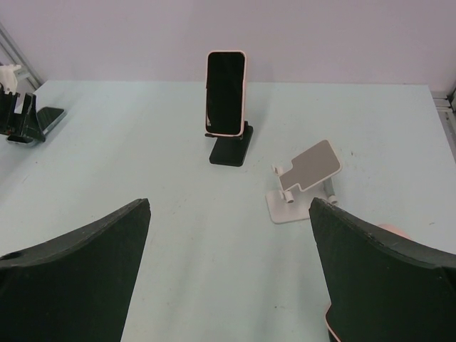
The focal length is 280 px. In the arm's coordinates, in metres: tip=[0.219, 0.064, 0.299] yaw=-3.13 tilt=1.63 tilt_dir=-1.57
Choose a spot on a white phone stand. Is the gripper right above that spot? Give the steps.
White phone stand: pixel (308, 181)
Spot straight below the gripper: (263, 334)
Error right in the image ≈ 0.083 m
Error up in the image ≈ 0.168 m
Image right, in the arm's axes = (cos(yaw), sin(yaw)) = (cos(-3.13), sin(-3.13)) = (-1.000, -0.012)
Image up, in the arm's axes = (-sin(yaw), cos(yaw)) = (0.012, -1.000)
Move = error right · image right + error up · image up = 0.083 · (-1.000, -0.012) + 0.168 · (0.012, -1.000) = (-0.081, -0.169) m
New position = tip + move = (0.219, 0.064) + (-0.081, -0.169) = (0.138, -0.105) m
Length of the move = √((-0.081)² + (-0.169)²) = 0.187 m
Lined up (within 0.02 m)? 0.187 ≥ 0.02, so no
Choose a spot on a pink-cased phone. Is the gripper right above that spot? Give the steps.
Pink-cased phone: pixel (216, 135)
Spot straight below the gripper: (263, 334)
Error right in the image ≈ -0.057 m
Error up in the image ≈ 0.320 m
Image right, in the arm's axes = (cos(yaw), sin(yaw)) = (cos(-3.13), sin(-3.13)) = (-1.000, -0.012)
Image up, in the arm's axes = (-sin(yaw), cos(yaw)) = (0.012, -1.000)
Move = error right · image right + error up · image up = -0.057 · (-1.000, -0.012) + 0.320 · (0.012, -1.000) = (0.061, -0.319) m
New position = tip + move = (0.219, 0.064) + (0.061, -0.319) = (0.280, -0.255) m
Length of the move = √(0.061² + (-0.319)²) = 0.325 m
Lined up (within 0.02 m)? 0.325 ≥ 0.02, so no
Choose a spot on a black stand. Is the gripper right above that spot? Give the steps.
Black stand: pixel (230, 149)
Spot straight below the gripper: (263, 334)
Error right in the image ≈ -0.039 m
Error up in the image ≈ 0.332 m
Image right, in the arm's axes = (cos(yaw), sin(yaw)) = (cos(-3.13), sin(-3.13)) = (-1.000, -0.012)
Image up, in the arm's axes = (-sin(yaw), cos(yaw)) = (0.012, -1.000)
Move = error right · image right + error up · image up = -0.039 · (-1.000, -0.012) + 0.332 · (0.012, -1.000) = (0.043, -0.332) m
New position = tip + move = (0.219, 0.064) + (0.043, -0.332) = (0.262, -0.268) m
Length of the move = √(0.043² + (-0.332)²) = 0.335 m
Lined up (within 0.02 m)? 0.335 ≥ 0.02, so no
